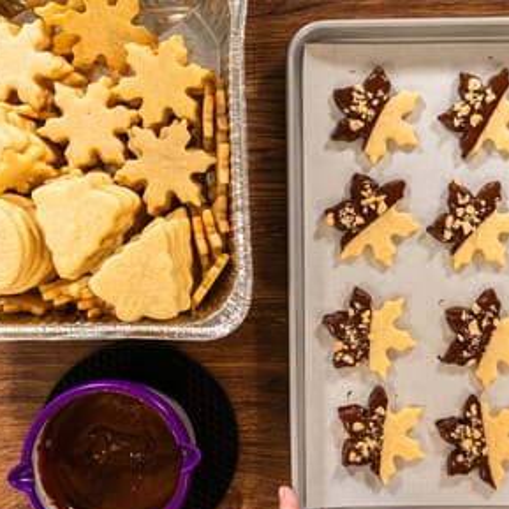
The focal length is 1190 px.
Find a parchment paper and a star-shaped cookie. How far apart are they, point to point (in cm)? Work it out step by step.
Parchment paper: pixel (465, 284), depth ≈ 105.6 cm
Star-shaped cookie: pixel (18, 64), depth ≈ 91.1 cm
Offset in the image plane ≈ 39.0 cm
Depth offset = 105.6 - 91.1 = 14.5 cm
Distance = sqrt(offset in the image plane^2 + depth offset^2) = sqrt(39.0^2 + 14.5^2) = 41.6 cm
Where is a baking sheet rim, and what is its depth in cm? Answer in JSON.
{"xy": [296, 277], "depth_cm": 103.6}
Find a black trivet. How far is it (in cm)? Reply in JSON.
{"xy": [192, 402], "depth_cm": 105.0}
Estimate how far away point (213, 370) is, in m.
1.054
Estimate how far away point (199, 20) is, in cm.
99.0
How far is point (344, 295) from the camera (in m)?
1.054
